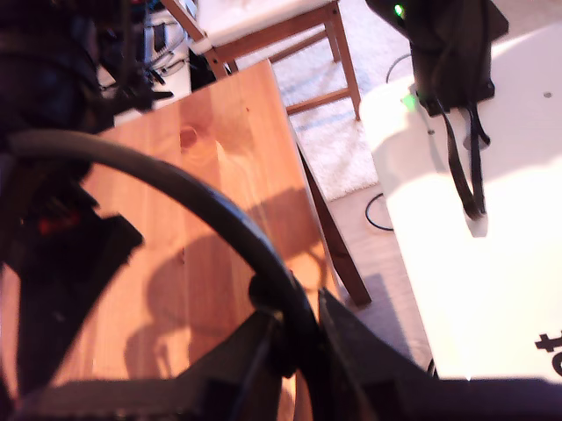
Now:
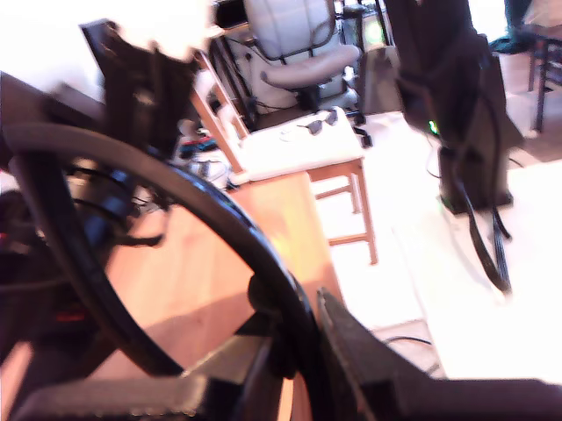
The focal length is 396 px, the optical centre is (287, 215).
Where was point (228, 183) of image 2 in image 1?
[190, 53]
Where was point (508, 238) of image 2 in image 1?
[487, 142]
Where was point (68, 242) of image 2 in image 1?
moved
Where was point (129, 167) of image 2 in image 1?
moved
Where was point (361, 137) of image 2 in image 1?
out of view
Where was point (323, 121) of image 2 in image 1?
out of view
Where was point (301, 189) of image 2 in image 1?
[265, 91]
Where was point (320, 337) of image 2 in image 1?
on the gripper
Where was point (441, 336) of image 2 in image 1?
[412, 267]
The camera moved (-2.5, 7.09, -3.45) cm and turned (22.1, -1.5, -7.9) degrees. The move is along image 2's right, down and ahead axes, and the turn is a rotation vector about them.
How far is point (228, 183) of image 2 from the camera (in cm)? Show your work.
In image 1: (190, 53)
Lens distortion: small
Corrected for the turn = (190, 53) rotated by (-22.1, 1.5, 7.9) degrees = (219, 204)
Parallax in y = 204 − 183 = 21 px
Pixels from centre = 204 − 215 = -11 px
Depth = (focal length × move down − pixels from centre × move ahead) / parallax = (396 × 7.09 − (-11) × (-3.45)) / 21 = (2807.64 − 37.95) / 21 = 2769.69 / 21 = 131.9 cm
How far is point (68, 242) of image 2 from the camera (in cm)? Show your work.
In image 1: it moved, so can't triangulate
Depth by eye ≈ 11.2 cm
